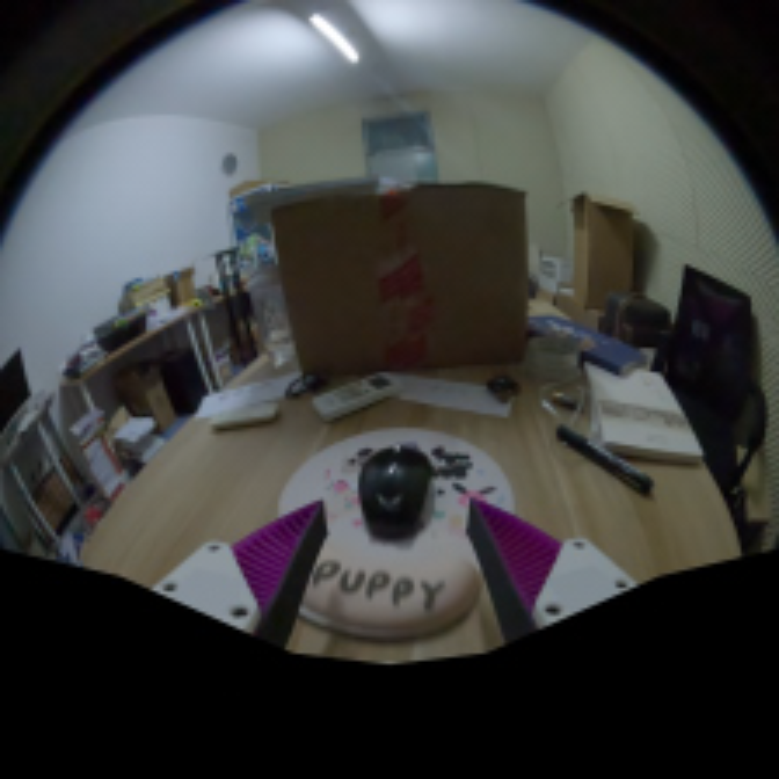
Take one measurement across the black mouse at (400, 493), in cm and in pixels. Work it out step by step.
Actual size ≈ 6.1 cm
Edge pixels: (359, 493), (429, 493)
Apparent size = 429 - 359 = 70 px
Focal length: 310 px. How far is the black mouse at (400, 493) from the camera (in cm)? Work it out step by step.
Depth = focal length * actual size / apparent size = 310 * 6.1 / 70 = 27.0 cm
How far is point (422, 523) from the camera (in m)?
0.25
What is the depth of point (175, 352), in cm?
193.3
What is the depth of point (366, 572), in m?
0.19
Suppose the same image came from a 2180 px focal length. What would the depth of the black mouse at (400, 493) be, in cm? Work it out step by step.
Depth = focal length * actual size / apparent size = 2180 * 6.1 / 70 = 190.0 cm
